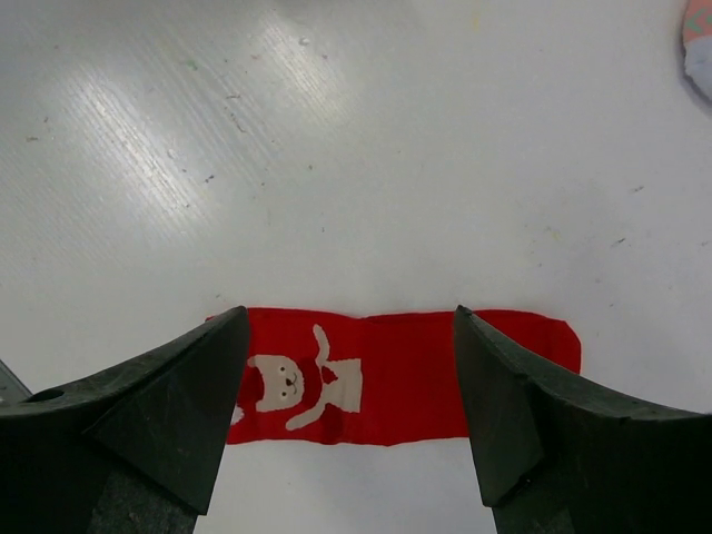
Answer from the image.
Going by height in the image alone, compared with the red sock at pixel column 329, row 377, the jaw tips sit higher.
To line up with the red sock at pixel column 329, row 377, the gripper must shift left.
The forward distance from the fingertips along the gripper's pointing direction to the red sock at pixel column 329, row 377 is 40 mm.
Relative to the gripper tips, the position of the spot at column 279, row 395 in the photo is lower.
